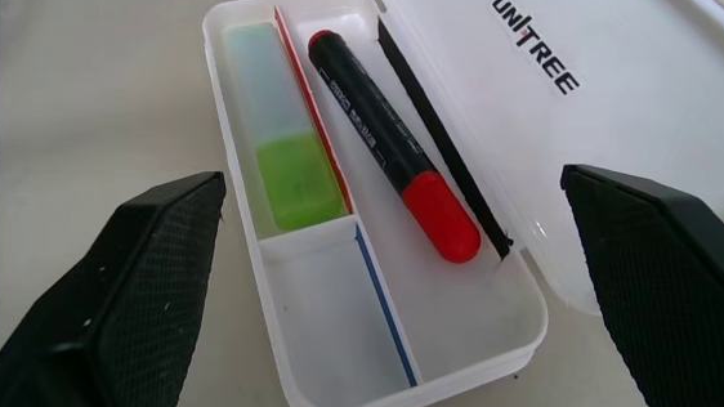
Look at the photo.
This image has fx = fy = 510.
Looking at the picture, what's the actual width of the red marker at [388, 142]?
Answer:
1.8 cm
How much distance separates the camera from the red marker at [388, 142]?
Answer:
20.7 cm
